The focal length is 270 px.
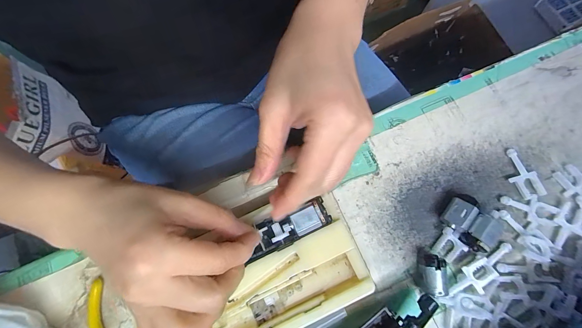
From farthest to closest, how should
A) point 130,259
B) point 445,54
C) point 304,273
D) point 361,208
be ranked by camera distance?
1. point 445,54
2. point 361,208
3. point 304,273
4. point 130,259

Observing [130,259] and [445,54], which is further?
[445,54]

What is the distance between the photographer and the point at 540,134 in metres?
0.231

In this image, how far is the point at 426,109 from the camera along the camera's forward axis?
0.240 metres

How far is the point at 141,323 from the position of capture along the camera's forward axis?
158mm

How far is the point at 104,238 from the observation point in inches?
6.05

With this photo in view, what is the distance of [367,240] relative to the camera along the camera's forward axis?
0.722 ft

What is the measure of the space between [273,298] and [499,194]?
7.81 inches

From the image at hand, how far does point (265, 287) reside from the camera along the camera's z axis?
0.198m

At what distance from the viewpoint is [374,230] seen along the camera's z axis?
0.222 metres

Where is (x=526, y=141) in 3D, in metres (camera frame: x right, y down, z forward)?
(0.199, -0.019, 0.229)

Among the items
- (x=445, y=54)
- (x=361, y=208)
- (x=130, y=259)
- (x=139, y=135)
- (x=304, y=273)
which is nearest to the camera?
(x=130, y=259)

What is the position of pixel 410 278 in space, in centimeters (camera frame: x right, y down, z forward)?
(9.3, 8.9, 21.2)

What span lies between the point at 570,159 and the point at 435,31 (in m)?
0.541

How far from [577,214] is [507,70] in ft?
0.426

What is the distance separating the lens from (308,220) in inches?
7.79

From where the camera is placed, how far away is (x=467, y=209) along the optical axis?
204mm

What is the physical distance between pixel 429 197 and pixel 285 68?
0.159 metres

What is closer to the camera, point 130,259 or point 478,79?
point 130,259

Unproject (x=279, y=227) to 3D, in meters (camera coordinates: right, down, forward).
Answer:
(-0.009, 0.048, 0.204)

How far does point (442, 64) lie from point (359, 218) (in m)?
0.578

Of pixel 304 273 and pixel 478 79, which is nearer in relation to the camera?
pixel 304 273

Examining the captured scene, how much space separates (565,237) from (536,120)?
9.6 centimetres
